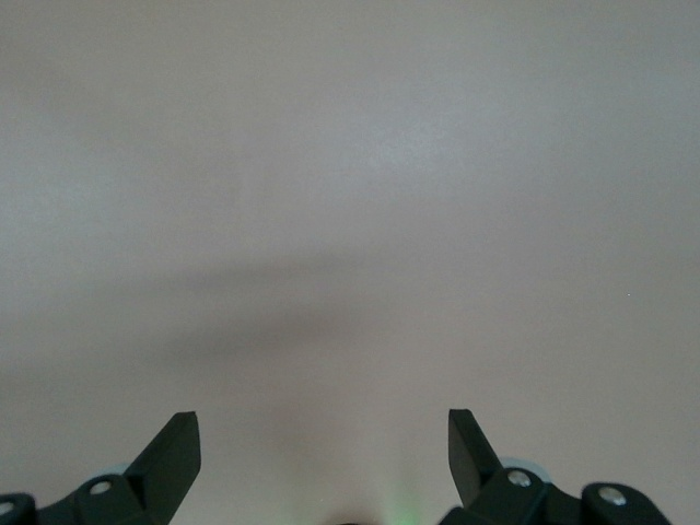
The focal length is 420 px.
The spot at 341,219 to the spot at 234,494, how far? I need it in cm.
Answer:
about 49.5 centimetres
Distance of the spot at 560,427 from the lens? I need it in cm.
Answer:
about 68.2 centimetres
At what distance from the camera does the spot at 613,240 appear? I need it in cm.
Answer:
about 62.5 centimetres
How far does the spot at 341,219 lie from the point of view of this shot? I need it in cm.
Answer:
about 62.3 centimetres
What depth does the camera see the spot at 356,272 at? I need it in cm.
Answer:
about 63.7 centimetres
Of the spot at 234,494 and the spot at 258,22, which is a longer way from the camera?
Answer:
the spot at 234,494
